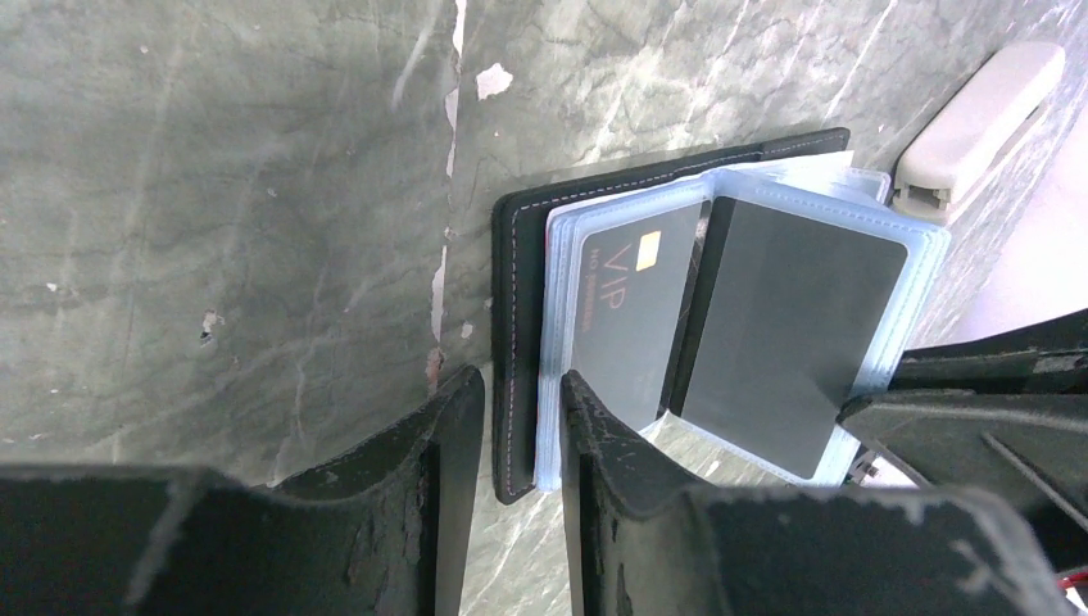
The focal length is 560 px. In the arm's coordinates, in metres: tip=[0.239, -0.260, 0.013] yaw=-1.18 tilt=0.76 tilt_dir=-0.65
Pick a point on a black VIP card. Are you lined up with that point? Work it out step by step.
Black VIP card: pixel (631, 308)
Where the gripper would land if it went straight down: (513, 371)
Gap right in the picture: about 0.038 m
Gap up in the picture: about 0.009 m
Picture right, in the arm's axes = (cos(yaw), sin(yaw)) = (cos(-1.18), sin(-1.18)) = (0.381, -0.925)
Picture up, in the arm's axes = (-sin(yaw), cos(yaw)) = (0.925, 0.381)
Move = gap right * picture right + gap up * picture up = 0.038 * (0.381, -0.925) + 0.009 * (0.925, 0.381) = (0.023, -0.032) m
Target = tip + move = (0.239, -0.260) + (0.023, -0.032) = (0.262, -0.292) m
Distance to move = sqrt(0.023^2 + (-0.032)^2) = 0.039 m
Lined up (within 0.02 m)? 0.039 >= 0.02, so no
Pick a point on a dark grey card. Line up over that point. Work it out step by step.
Dark grey card: pixel (789, 334)
Where the gripper would land if it went straight down: (513, 371)
Gap right in the picture: about 0.081 m
Gap up in the picture: about -0.003 m
Picture right, in the arm's axes = (cos(yaw), sin(yaw)) = (cos(-1.18), sin(-1.18)) = (0.381, -0.925)
Picture up, in the arm's axes = (-sin(yaw), cos(yaw)) = (0.925, 0.381)
Move = gap right * picture right + gap up * picture up = 0.081 * (0.381, -0.925) + (-0.003) * (0.925, 0.381) = (0.028, -0.076) m
Target = tip + move = (0.239, -0.260) + (0.028, -0.076) = (0.267, -0.336) m
Distance to move = sqrt(0.028^2 + (-0.076)^2) = 0.081 m
Lined up before moving (within 0.02 m)? 0.081 >= 0.02, so no
